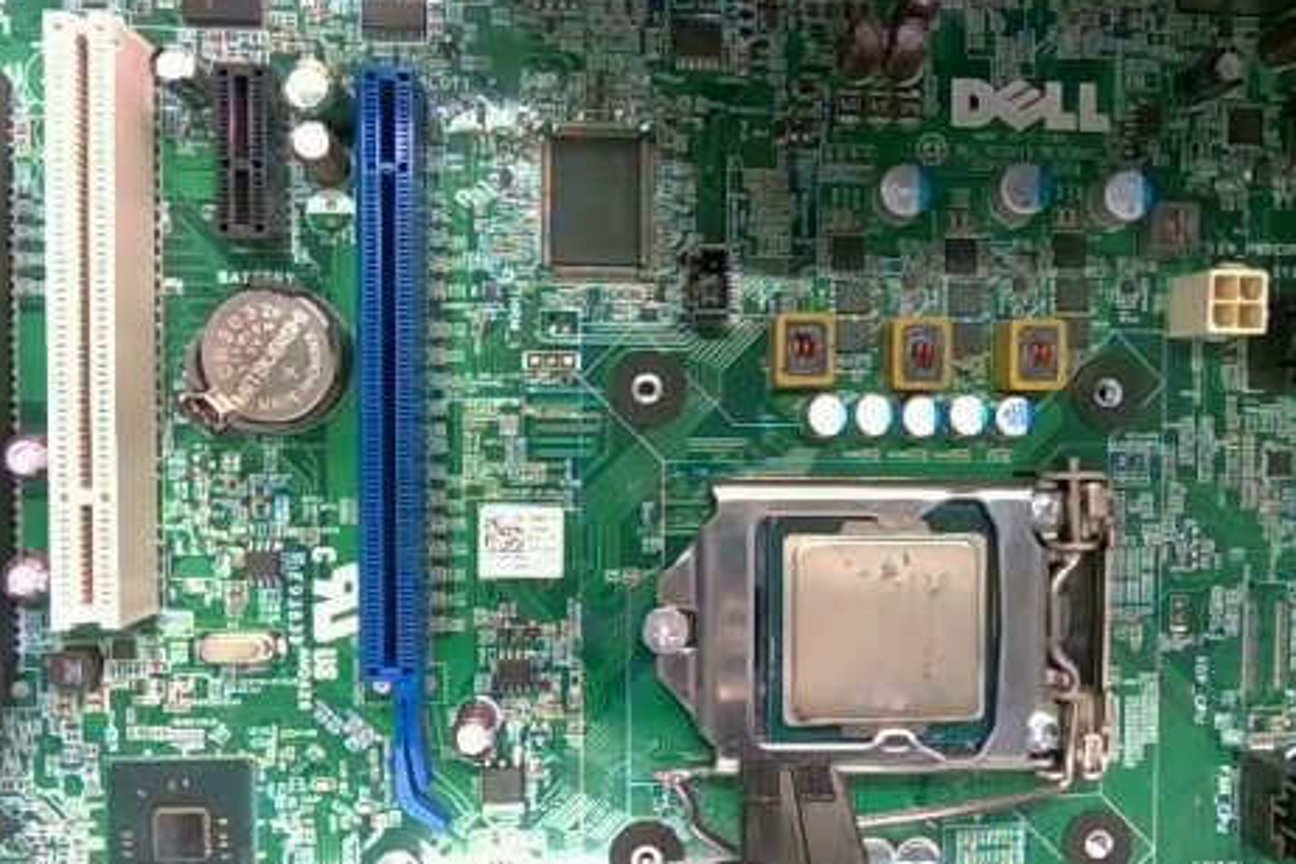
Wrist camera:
**Does the dark square chip measure less than 4.2 cm from side to side? True or false?**
true

**Next, the distance between the dark square chip near x=596, y=194 and the green motherboard near x=688, y=352. Give it in centimeters. No need to be exact. Reply in plain English.**
The Euclidean distance from the dark square chip to the green motherboard measures 3 cm.

**Determine whether the round silver coin battery is narrower than 5.1 cm. True or false?**
true

**Tell me the distance from the viewpoint to the green motherboard. Give it in centimeters. No need to be exact. Reply in plain English.**
Relative to the camera, the green motherboard sits at a depth of 18 cm.

**What is the distance between the camera and the dark square chip (centimeters)? No need to be exact. Reply in plain English.**
The distance between the lens and the dark square chip is 17 cm.

